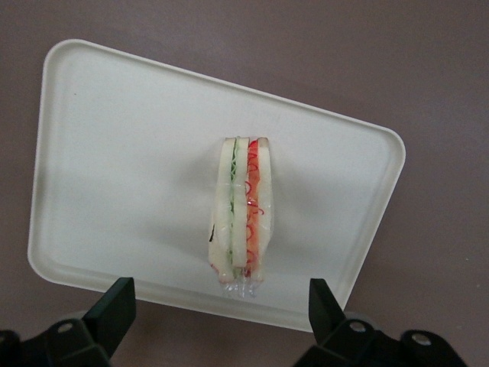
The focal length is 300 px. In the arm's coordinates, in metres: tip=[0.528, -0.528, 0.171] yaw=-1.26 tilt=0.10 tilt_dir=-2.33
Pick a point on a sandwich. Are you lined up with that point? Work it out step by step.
Sandwich: pixel (242, 222)
Going straight down, the gripper lands at: (226, 220)
Error right in the image ≈ 0.014 m
Error up in the image ≈ 0.000 m
Image right, in the arm's axes = (cos(yaw), sin(yaw)) = (cos(-1.26), sin(-1.26)) = (0.306, -0.952)
Image up, in the arm's axes = (-sin(yaw), cos(yaw)) = (0.952, 0.306)
Move = error right · image right + error up · image up = 0.014 · (0.306, -0.952) + 0.000 · (0.952, 0.306) = (0.004, -0.013) m
Target = tip + move = (0.528, -0.528) + (0.004, -0.013) = (0.532, -0.541) m
Length of the move = √(0.004² + (-0.013)²) = 0.014 m
Lined up (within 0.02 m)? 0.014 < 0.02, so yes
